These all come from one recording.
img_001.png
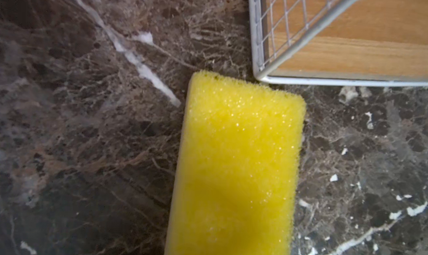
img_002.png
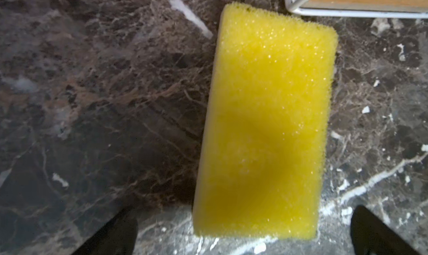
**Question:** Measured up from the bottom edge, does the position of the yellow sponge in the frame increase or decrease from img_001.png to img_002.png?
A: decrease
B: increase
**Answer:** B

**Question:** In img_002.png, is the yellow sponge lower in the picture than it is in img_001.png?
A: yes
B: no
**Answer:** B

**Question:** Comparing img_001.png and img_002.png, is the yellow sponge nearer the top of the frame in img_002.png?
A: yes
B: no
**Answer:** A

